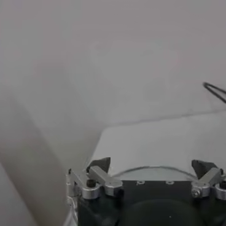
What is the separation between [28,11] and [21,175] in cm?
56.7

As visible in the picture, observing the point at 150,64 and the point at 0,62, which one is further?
the point at 0,62

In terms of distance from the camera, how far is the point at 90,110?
0.657 metres

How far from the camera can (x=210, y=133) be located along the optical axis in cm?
52.0

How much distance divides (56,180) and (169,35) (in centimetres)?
64.5

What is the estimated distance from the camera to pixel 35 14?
21.99 inches

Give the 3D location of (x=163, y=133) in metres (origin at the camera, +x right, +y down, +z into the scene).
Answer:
(0.146, 0.059, 0.572)

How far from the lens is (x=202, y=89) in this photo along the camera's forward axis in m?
0.582

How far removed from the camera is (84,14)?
54.2 centimetres

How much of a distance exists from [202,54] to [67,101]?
425mm

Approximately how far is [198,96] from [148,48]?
0.210m

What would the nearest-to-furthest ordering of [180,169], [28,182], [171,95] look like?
[180,169] < [171,95] < [28,182]

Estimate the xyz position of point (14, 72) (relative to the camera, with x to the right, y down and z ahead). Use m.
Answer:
(-0.284, -0.119, 0.633)

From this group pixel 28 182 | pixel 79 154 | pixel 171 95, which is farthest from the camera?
pixel 28 182

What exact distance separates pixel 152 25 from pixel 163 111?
10.02 inches

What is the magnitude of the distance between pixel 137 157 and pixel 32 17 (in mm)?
456

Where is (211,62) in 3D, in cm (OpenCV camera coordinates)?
(28.3, -14.4, 54.6)

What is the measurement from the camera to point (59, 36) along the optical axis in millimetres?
575

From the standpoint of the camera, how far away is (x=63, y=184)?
80.0 centimetres

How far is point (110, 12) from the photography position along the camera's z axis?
1.740ft

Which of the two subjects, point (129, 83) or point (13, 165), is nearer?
point (129, 83)

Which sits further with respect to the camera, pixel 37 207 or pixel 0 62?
pixel 37 207

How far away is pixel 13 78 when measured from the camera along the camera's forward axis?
25.25 inches
